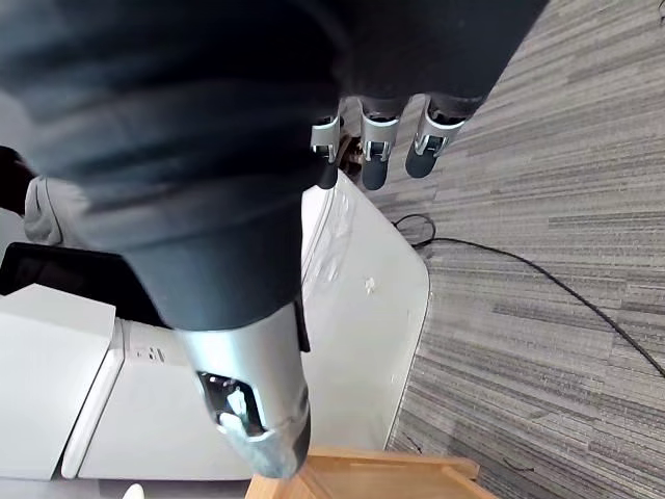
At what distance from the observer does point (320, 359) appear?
0.574m

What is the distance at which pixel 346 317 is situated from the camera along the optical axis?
615 millimetres

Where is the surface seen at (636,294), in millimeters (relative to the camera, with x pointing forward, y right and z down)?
(485, 486, 58)

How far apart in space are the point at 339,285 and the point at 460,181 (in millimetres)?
503

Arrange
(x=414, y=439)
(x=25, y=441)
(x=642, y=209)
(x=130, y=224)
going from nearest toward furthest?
(x=130, y=224), (x=25, y=441), (x=642, y=209), (x=414, y=439)

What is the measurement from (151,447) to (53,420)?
0.394 feet

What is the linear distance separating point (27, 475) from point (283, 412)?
1.680 feet

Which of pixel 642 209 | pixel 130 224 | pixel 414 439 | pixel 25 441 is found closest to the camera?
pixel 130 224

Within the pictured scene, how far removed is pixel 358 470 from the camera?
1.323 feet

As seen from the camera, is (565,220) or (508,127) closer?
(565,220)

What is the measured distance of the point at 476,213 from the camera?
0.780m

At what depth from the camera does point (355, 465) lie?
41.2 cm

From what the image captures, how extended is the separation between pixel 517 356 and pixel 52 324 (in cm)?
75.4

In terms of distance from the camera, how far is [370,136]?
0.149m

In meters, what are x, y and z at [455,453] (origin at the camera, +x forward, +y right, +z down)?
(0.610, 0.253, 0.385)

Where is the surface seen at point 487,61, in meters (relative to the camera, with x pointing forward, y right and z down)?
(0.066, 0.034, -0.042)

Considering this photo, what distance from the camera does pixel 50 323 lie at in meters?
0.411

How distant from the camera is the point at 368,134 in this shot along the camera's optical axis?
15.0cm

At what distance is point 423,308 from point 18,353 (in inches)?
29.64

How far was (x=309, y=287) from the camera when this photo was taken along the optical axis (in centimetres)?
55.1

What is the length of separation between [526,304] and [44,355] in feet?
2.551

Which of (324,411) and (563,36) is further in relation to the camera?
(563,36)

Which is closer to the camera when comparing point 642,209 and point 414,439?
point 642,209
